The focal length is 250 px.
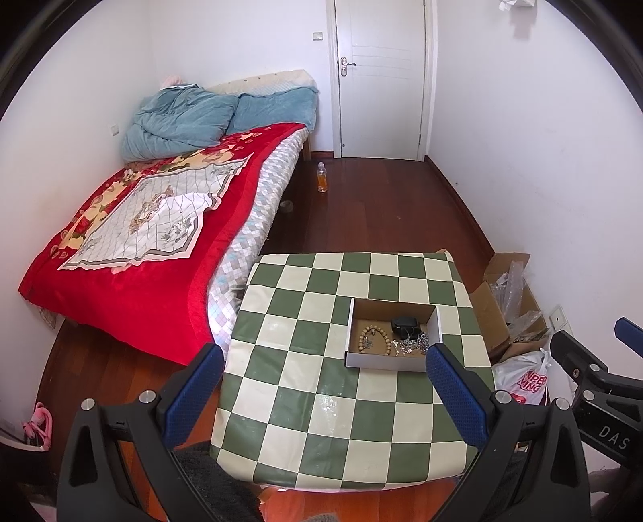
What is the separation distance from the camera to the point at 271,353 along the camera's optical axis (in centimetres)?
48.2

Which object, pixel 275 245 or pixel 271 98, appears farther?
pixel 271 98

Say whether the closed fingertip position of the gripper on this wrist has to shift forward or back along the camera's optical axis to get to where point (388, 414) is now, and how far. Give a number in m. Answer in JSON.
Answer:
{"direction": "forward", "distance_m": 0.251}

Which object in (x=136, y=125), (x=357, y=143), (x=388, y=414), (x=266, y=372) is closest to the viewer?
(x=388, y=414)

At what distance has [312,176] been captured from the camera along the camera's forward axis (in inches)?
78.27

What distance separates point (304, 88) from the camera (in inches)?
64.53

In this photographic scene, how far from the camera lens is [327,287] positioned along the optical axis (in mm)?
594

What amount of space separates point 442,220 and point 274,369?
4.882ft

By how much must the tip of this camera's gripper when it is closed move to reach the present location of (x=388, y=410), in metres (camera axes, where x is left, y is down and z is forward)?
(-0.120, 0.218, 0.256)

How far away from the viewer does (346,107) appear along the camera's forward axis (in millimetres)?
1877

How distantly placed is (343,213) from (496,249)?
0.99 m

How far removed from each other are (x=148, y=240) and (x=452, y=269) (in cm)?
97.3

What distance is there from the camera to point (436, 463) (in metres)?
0.30

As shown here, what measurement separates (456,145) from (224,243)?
5.822 feet

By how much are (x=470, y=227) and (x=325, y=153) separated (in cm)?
154.4

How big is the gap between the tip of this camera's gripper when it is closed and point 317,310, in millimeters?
423

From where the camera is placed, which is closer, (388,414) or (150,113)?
(388,414)

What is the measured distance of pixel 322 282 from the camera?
0.61m

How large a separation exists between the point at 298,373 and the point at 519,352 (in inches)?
32.86

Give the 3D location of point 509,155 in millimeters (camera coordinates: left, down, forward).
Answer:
(-964, -599, 894)

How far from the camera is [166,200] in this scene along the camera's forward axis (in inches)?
34.75

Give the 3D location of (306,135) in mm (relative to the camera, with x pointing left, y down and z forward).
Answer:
(126, -1022, 1650)

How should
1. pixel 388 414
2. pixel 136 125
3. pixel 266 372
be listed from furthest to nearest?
1. pixel 136 125
2. pixel 266 372
3. pixel 388 414

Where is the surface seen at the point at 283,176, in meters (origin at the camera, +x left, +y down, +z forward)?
(0.189, -0.449, 1.090)

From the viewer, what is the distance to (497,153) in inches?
39.44

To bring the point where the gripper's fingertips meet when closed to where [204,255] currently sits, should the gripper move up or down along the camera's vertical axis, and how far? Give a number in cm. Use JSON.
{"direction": "up", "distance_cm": 8.0}
